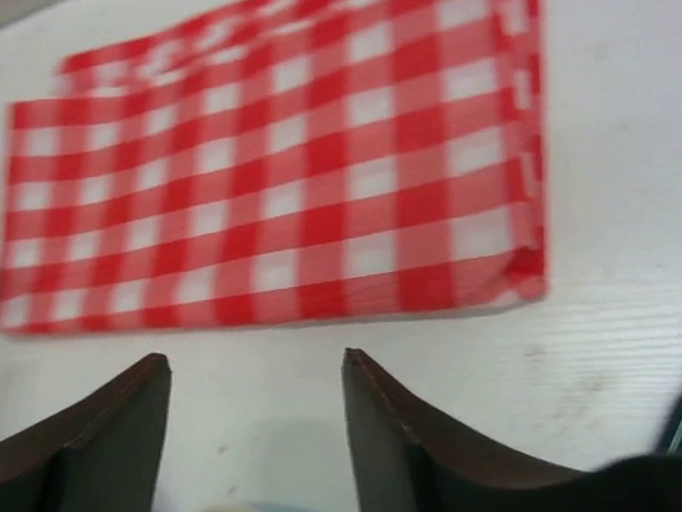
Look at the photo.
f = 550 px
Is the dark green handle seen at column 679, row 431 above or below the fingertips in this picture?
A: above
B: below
B
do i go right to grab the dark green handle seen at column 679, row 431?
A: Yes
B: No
A
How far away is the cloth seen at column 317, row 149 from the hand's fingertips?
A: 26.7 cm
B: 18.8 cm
A
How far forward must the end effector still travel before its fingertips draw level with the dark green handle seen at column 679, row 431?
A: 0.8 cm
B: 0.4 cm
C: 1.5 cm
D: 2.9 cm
D
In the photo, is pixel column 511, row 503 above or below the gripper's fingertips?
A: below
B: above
A
